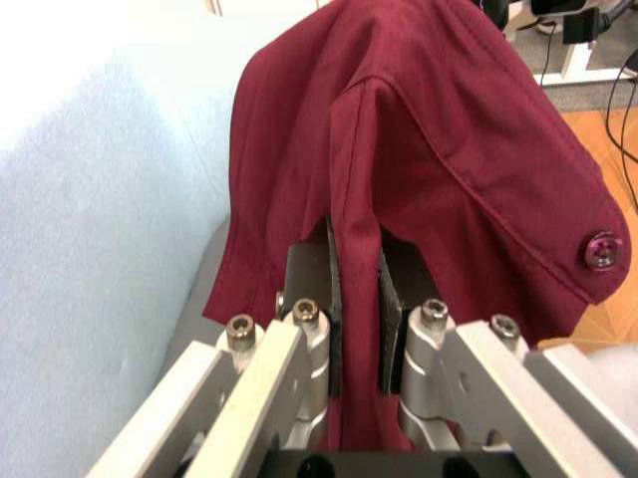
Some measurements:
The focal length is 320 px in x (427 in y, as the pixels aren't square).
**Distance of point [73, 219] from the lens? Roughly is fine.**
Approximately 0.44 meters.

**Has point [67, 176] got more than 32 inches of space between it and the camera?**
No.

